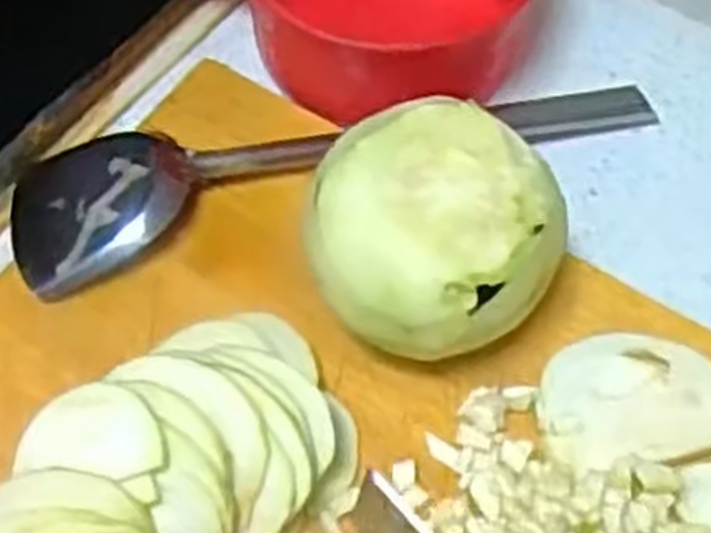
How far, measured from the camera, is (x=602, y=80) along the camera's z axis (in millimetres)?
626

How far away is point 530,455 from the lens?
0.490 metres

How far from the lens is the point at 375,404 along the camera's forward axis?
0.512 m

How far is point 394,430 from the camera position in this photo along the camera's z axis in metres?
0.505

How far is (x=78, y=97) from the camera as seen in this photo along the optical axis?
59.4 cm

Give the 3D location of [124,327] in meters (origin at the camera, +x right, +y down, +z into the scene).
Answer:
(-0.109, 0.029, 0.527)

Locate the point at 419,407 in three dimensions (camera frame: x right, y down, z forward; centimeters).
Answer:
(2.9, 6.4, 51.4)

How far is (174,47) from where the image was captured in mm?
621

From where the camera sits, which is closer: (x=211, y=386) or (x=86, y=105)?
(x=211, y=386)

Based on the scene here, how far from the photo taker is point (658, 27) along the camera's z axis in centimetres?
65.1

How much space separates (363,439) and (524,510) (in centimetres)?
7.9

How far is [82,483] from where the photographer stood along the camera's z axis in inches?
17.31

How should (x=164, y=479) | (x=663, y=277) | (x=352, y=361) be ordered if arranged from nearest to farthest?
(x=164, y=479)
(x=352, y=361)
(x=663, y=277)

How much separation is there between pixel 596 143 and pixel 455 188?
6.82 inches

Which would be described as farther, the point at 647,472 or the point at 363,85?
the point at 363,85

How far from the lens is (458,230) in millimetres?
458

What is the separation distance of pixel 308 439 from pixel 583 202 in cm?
21.9

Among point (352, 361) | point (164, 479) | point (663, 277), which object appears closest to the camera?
point (164, 479)

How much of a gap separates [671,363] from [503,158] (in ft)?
0.429

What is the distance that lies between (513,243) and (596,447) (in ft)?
0.341

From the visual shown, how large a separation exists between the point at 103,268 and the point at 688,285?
0.965ft

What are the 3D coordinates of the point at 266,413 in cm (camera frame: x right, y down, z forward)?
(-3.6, 5.9, 45.5)

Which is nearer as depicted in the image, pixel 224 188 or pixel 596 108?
pixel 224 188
